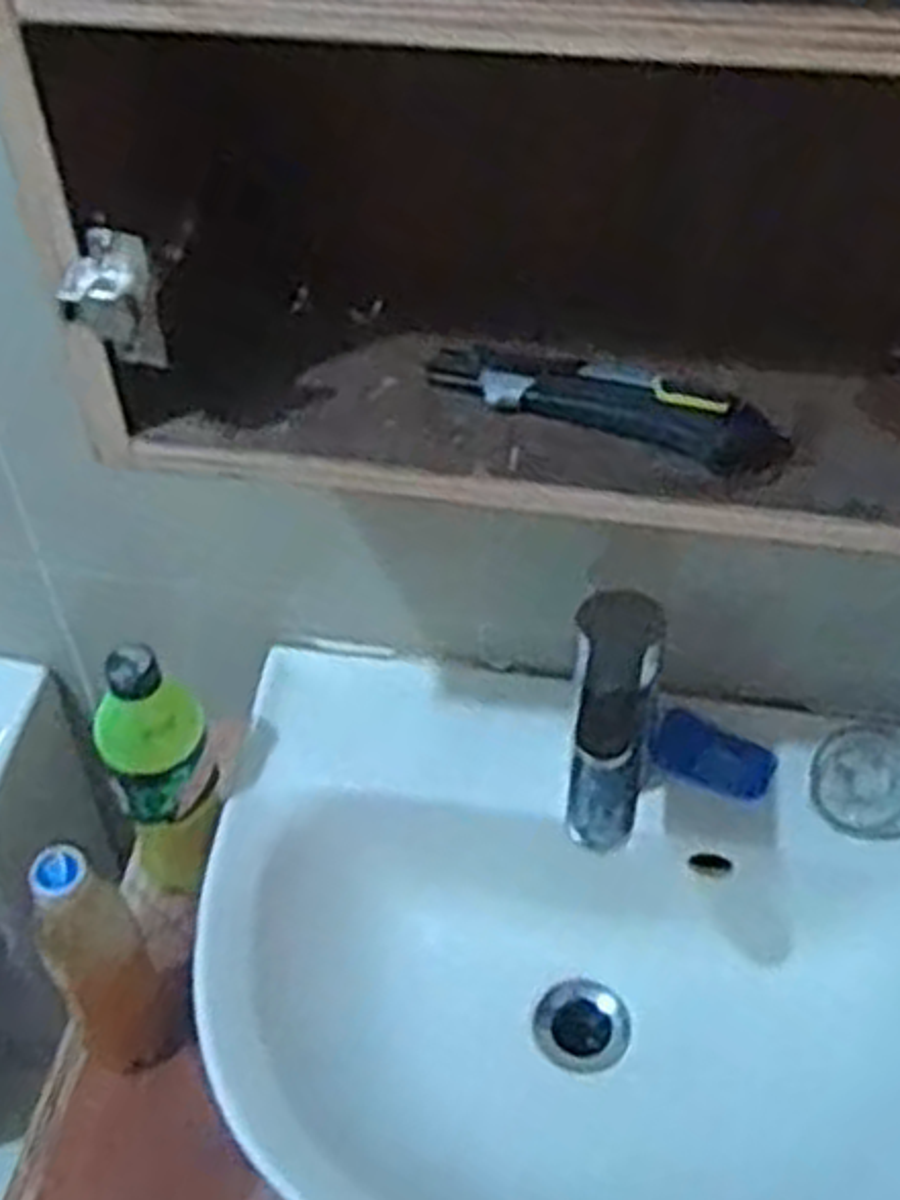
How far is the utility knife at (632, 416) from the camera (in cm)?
60.6
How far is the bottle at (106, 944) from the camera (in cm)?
79.9
